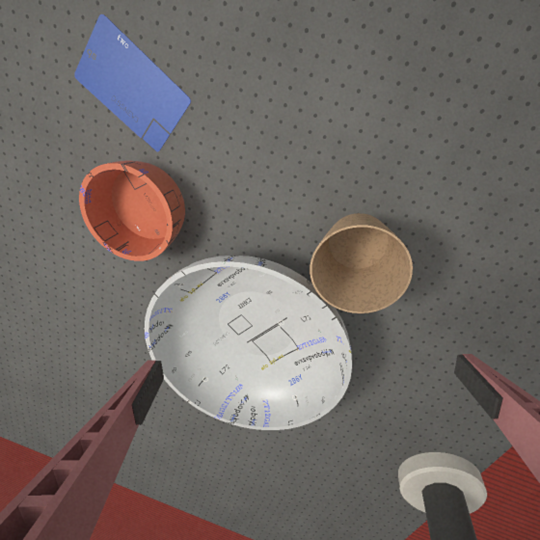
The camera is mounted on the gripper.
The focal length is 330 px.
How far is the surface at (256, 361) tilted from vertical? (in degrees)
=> 70
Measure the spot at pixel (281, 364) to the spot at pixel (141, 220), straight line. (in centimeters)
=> 20
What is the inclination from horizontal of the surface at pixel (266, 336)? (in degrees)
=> 0
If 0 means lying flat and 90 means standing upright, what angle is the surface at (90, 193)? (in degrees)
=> 87
